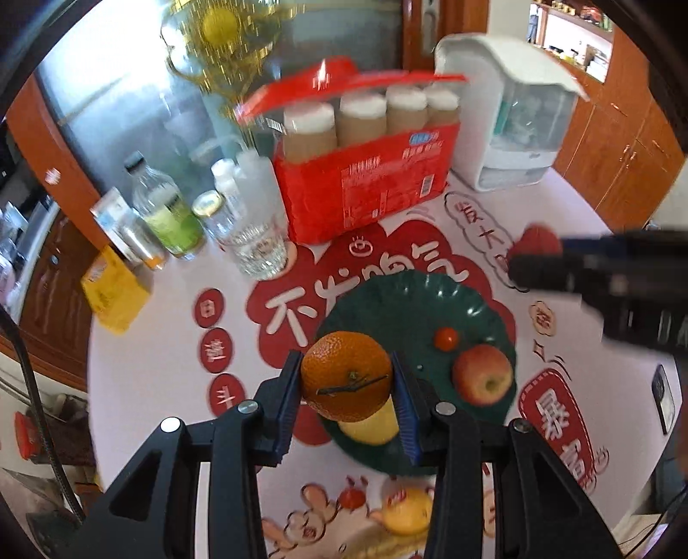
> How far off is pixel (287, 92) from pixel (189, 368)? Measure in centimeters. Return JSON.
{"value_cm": 35.9}
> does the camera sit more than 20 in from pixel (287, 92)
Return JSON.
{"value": false}
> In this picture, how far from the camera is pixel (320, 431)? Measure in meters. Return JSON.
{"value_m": 0.265}
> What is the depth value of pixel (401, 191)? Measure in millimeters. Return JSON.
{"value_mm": 366}
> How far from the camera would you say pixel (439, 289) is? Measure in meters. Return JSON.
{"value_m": 0.318}
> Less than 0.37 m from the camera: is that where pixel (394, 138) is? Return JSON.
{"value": true}
